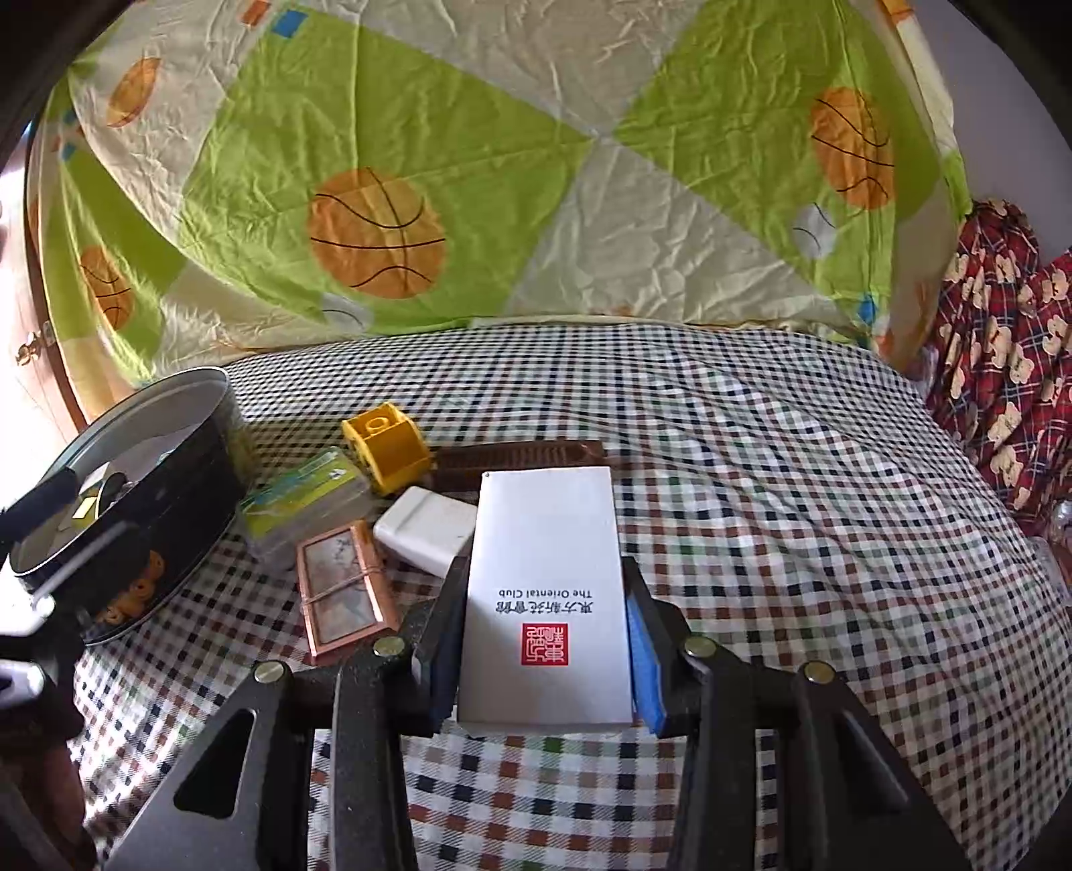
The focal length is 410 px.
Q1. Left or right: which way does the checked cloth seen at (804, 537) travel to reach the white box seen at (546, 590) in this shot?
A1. left

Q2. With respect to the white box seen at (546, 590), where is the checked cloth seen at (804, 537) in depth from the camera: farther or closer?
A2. farther

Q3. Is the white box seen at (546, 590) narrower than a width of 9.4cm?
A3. yes

